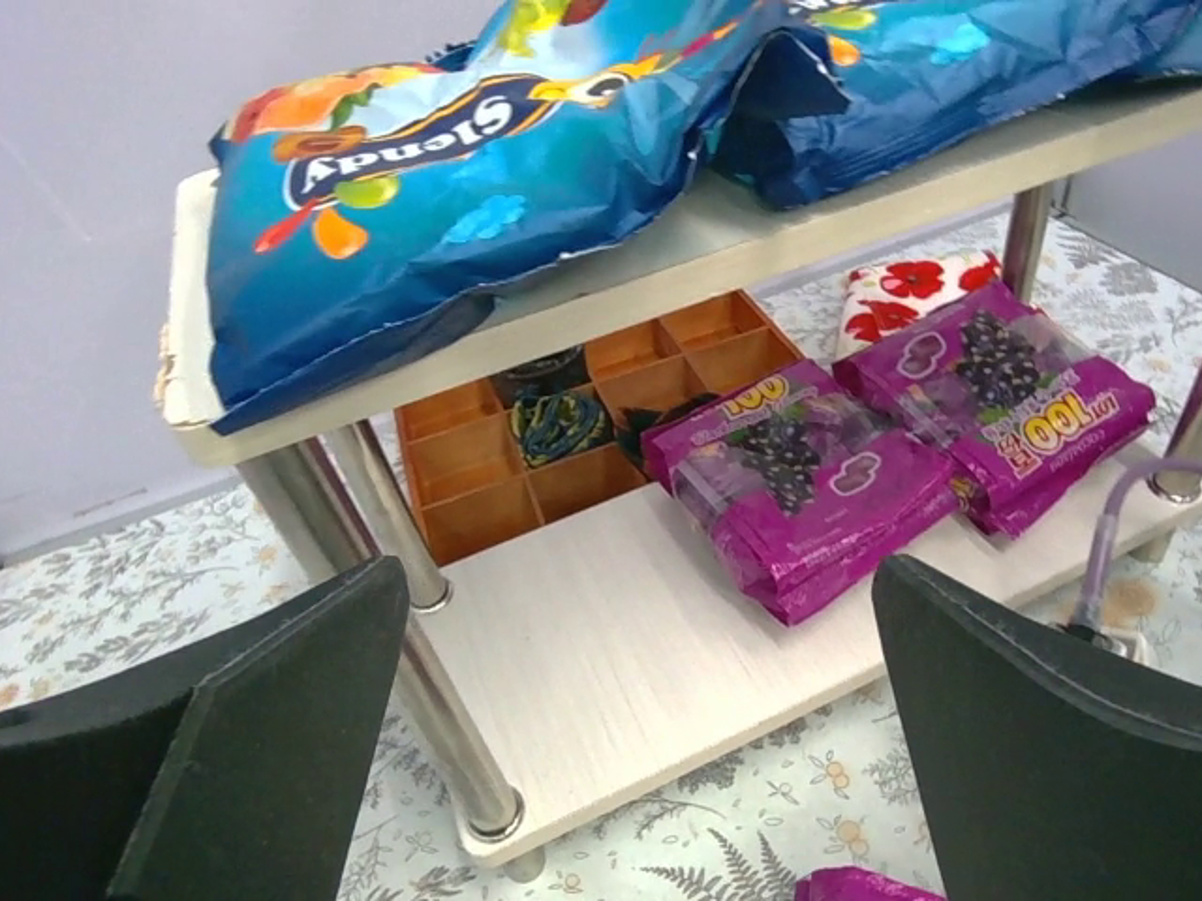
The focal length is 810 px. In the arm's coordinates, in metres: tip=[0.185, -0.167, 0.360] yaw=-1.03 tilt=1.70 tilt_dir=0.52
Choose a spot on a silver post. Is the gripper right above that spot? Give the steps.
Silver post: pixel (357, 449)
Where the gripper would land: below the image
Offset right in the image: about -0.175 m
Offset up in the image: about 0.222 m
Image right, in the arm's axes = (cos(yaw), sin(yaw)) = (cos(-1.03), sin(-1.03)) = (0.515, -0.857)
Image up, in the arm's axes = (-sin(yaw), cos(yaw)) = (0.857, 0.515)
Move = offset right * image right + offset up * image up = -0.175 * (0.515, -0.857) + 0.222 * (0.857, 0.515) = (0.100, 0.264) m
New position = tip + move = (0.185, -0.167) + (0.100, 0.264) = (0.285, 0.097) m
Length of the move = sqrt(0.100^2 + 0.264^2) = 0.282 m
Lined up (within 0.02 m)? 0.282 >= 0.02, so no
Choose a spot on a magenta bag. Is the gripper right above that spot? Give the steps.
Magenta bag: pixel (810, 487)
Where the gripper would land: below the image
Offset right in the image: about 0.068 m
Offset up in the image: about 0.247 m
Image right, in the arm's axes = (cos(yaw), sin(yaw)) = (cos(-1.03), sin(-1.03)) = (0.515, -0.857)
Image up, in the arm's axes = (-sin(yaw), cos(yaw)) = (0.857, 0.515)
Move = offset right * image right + offset up * image up = 0.068 * (0.515, -0.857) + 0.247 * (0.857, 0.515) = (0.247, 0.069) m
New position = tip + move = (0.185, -0.167) + (0.247, 0.069) = (0.432, -0.098) m
Length of the move = sqrt(0.247^2 + 0.069^2) = 0.256 m
Lined up (within 0.02 m)? 0.256 >= 0.02, so no
